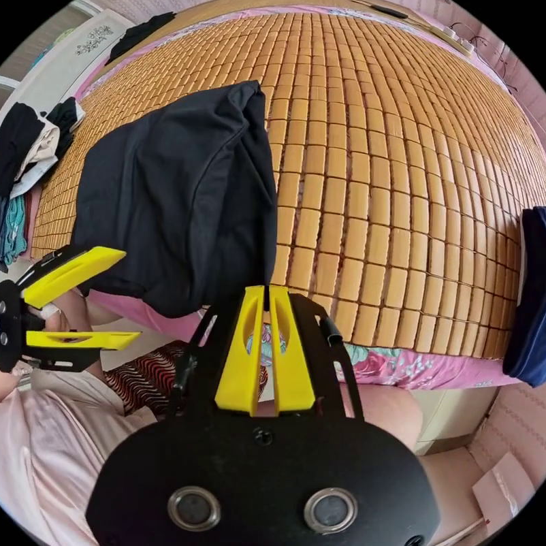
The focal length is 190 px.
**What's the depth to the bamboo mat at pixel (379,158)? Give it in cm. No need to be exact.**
16

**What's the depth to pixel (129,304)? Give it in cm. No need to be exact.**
22

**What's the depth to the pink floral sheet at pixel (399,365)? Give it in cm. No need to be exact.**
16

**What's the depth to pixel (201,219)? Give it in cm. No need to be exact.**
16

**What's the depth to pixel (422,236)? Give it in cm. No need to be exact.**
15

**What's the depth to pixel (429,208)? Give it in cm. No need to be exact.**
15

